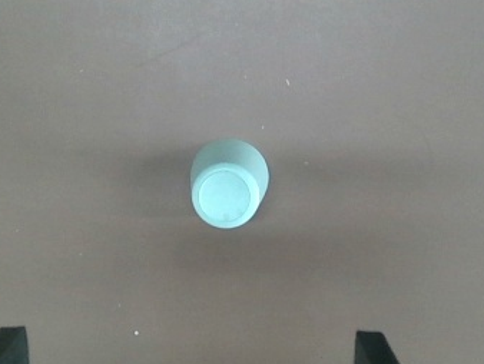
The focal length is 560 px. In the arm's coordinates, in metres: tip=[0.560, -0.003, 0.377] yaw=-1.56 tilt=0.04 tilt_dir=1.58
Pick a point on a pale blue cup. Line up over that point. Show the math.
Pale blue cup: pixel (228, 176)
Spot straight below the gripper: (233, 173)
Offset right in the image ≈ -0.004 m
Offset up in the image ≈ -0.003 m
Image right, in the arm's axes = (cos(yaw), sin(yaw)) = (cos(-1.56), sin(-1.56)) = (0.011, -1.000)
Image up, in the arm's axes = (-sin(yaw), cos(yaw)) = (1.000, 0.011)
Move = offset right × image right + offset up × image up = -0.004 × (0.011, -1.000) + (-0.003) × (1.000, 0.011) = (-0.003, 0.004) m
Goal = tip + move = (0.560, -0.003) + (-0.003, 0.004) = (0.557, 0.001) m
Length of the move = √((-0.003)² + 0.004²) = 0.005 m
Lined up already (within 0.02 m)? 0.005 < 0.02, so yes
